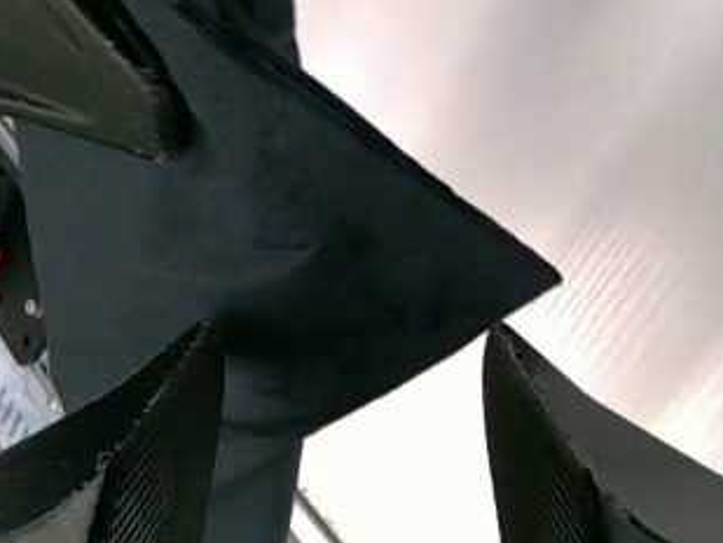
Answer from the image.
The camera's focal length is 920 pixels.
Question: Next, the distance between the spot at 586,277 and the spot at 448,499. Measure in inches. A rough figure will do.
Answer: It comes to 4 inches.

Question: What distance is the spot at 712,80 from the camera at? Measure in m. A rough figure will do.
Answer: Approximately 0.29 meters.

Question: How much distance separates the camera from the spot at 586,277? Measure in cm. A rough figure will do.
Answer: The depth is 31 centimeters.

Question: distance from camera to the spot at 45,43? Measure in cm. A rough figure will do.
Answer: About 13 centimeters.

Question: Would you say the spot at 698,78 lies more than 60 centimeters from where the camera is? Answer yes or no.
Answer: No.

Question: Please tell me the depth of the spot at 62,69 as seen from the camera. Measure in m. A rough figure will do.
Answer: 0.13 meters from the camera.

